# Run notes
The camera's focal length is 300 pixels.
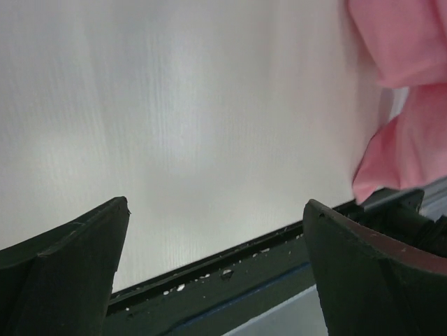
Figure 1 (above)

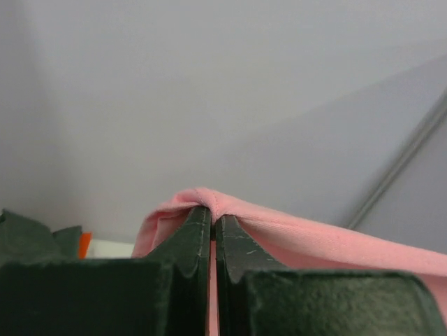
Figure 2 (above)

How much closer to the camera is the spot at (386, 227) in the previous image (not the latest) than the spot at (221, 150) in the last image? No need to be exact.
28 cm

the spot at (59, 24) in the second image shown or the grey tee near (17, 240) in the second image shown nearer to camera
The spot at (59, 24) in the second image shown

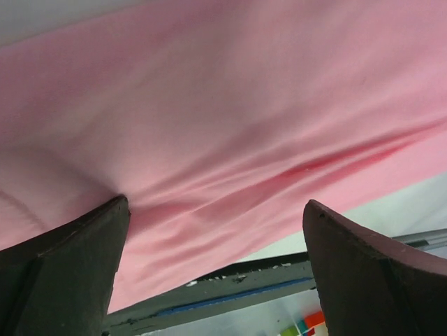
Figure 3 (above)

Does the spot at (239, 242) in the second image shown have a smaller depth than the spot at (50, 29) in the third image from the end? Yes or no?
Yes

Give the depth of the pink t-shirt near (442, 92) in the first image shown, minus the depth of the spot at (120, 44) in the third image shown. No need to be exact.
25 cm

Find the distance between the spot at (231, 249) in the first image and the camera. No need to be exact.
38 cm

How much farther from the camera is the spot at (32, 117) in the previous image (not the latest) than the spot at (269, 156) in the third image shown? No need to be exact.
49 cm

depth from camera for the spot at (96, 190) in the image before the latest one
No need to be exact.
79 cm

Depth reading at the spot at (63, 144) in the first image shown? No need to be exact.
23 cm

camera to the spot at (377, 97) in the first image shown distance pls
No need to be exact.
42 cm

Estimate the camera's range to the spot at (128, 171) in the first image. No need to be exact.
26 cm

